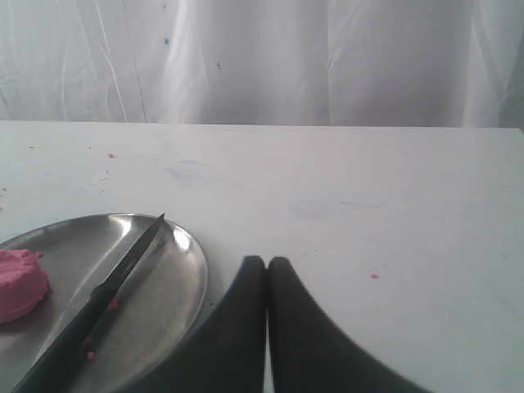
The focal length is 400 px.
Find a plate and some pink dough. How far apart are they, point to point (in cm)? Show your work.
Plate: pixel (160, 298), depth ≈ 36.1 cm
Pink dough: pixel (24, 284), depth ≈ 35.9 cm
Gap across the image ≈ 11.9 cm
Depth gap = 36.1 − 35.9 = 0.2 cm
Distance = √(gap across the image² + depth gap²) = √(11.9² + 0.2²) = 11.9 cm
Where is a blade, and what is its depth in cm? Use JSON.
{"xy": [120, 272], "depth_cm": 39.2}
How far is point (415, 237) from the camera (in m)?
0.412
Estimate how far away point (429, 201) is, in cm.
46.7
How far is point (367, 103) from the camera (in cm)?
72.5
